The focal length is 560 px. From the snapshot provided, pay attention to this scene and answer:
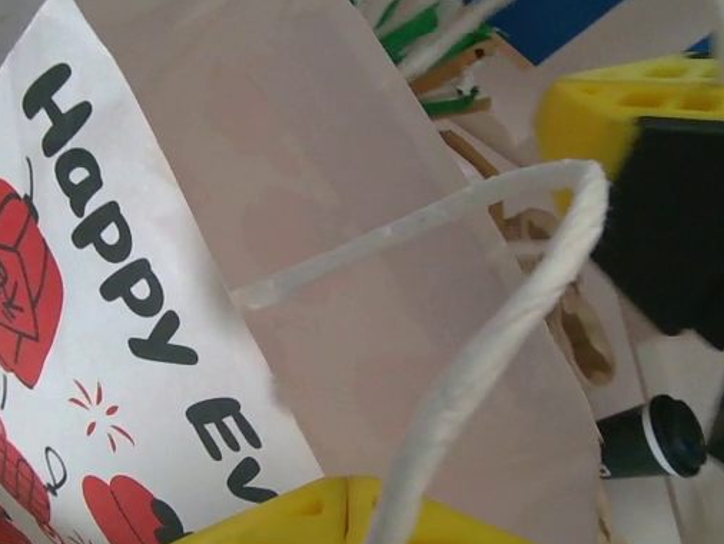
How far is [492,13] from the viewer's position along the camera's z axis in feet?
2.207

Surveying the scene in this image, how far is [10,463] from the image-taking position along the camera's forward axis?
0.171m

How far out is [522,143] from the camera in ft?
2.809

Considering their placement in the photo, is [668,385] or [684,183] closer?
[684,183]

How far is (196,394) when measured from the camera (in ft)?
0.391

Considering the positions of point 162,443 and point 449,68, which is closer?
point 162,443

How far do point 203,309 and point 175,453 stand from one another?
0.126 ft

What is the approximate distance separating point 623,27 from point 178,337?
740 millimetres

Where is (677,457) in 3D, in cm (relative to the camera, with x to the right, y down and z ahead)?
(32.5, 19.1, 58.2)

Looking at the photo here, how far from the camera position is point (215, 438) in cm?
12.0

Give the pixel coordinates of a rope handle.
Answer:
(508,340)

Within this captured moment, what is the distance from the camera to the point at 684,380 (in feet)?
2.860

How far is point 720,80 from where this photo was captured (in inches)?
5.32

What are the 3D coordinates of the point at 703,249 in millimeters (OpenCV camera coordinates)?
(75, -5, 126)

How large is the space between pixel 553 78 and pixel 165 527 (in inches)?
29.74

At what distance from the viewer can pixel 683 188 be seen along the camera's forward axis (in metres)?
0.122

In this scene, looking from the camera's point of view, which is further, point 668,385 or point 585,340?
point 668,385

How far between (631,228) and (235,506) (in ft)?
0.363
